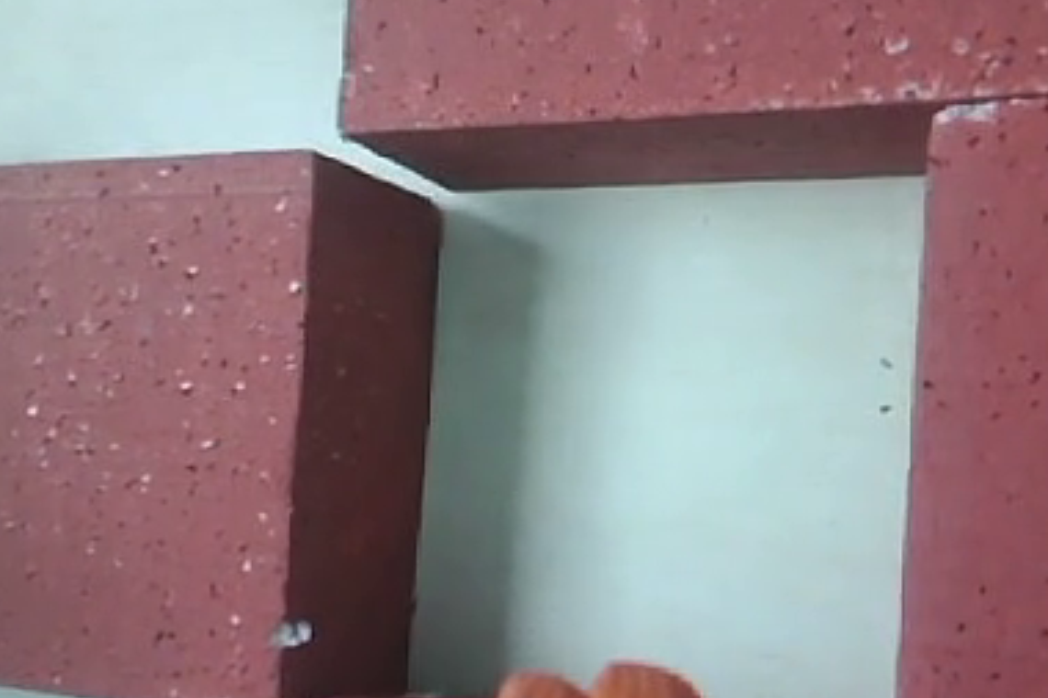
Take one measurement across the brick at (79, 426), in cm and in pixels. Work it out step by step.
True size ≈ 12.1 cm
Edges: (79, 164), (79, 693)
Size in pixels = 693 - 164 = 529 px
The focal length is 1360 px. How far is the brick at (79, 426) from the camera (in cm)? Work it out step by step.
Depth = focal length × true size / size in pixels = 1360 × 12.1 / 529 = 31.1 cm
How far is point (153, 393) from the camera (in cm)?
30.0
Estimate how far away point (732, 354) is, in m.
0.292
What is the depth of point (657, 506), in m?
0.296
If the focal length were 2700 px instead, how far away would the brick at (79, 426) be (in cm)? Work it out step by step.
Depth = focal length × true size / size in pixels = 2700 × 12.1 / 529 = 61.8 cm
